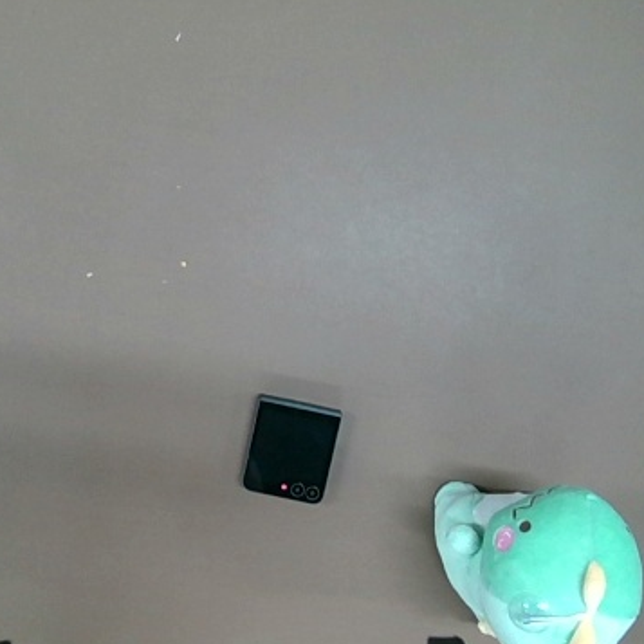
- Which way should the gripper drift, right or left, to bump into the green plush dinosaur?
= right
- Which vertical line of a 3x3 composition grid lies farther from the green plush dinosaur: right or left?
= left
